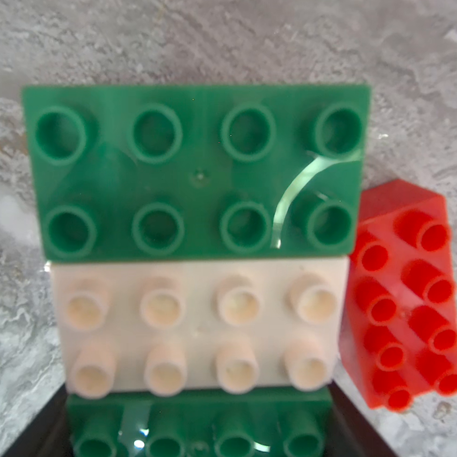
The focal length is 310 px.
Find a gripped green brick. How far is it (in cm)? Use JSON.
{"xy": [206, 438], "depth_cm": 7.5}
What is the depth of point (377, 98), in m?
0.095
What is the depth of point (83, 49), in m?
0.088
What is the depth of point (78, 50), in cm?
8.8
